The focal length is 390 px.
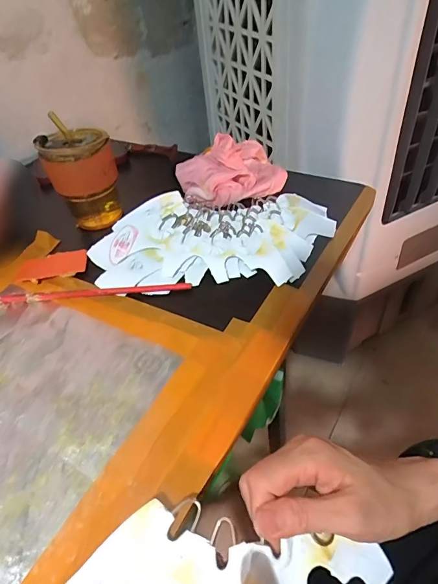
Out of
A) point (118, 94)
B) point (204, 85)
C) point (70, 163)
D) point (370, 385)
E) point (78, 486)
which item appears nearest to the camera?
point (78, 486)

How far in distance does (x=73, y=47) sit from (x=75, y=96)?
0.258 feet

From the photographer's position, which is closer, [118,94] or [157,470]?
[157,470]

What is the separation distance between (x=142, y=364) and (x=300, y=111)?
466mm

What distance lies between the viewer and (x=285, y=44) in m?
0.56

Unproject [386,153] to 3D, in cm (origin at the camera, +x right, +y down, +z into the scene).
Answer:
(27.5, -22.8, 63.6)

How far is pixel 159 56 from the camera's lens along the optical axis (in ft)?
2.61

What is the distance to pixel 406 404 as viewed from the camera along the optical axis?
1.05m

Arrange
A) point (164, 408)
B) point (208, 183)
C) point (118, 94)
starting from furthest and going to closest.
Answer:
point (118, 94) > point (208, 183) > point (164, 408)

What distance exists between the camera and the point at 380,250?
796mm

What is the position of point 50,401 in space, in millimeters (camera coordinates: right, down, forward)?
(-145, 94, 333)

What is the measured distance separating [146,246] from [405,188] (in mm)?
600

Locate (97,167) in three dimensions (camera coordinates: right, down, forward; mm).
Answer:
(-145, -149, 463)

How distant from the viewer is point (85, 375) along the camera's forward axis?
0.35m

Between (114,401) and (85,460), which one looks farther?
(114,401)

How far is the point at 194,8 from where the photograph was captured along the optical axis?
773mm

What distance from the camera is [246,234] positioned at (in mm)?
448

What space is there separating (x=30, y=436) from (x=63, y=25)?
678 mm

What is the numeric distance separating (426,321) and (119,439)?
1080mm

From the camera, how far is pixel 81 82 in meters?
0.72

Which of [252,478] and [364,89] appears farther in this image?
[364,89]

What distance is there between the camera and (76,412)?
12.70 inches

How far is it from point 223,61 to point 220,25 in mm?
59
